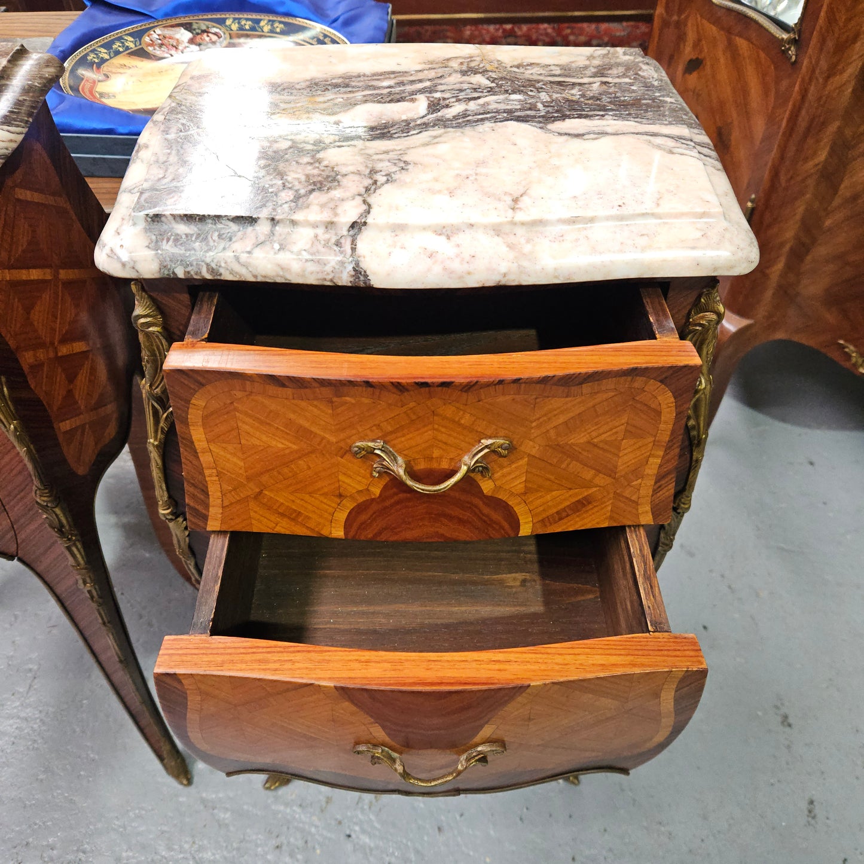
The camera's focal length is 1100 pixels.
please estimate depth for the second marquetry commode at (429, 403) 84.6 centimeters
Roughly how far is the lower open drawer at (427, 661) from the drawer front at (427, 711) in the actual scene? 3.8 centimeters
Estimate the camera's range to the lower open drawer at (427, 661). 82.3 centimeters
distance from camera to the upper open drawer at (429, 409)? 85.0 centimeters
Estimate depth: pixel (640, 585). 91.8 centimeters
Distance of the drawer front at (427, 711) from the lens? 82.5 centimeters
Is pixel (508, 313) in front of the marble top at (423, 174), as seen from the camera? nope
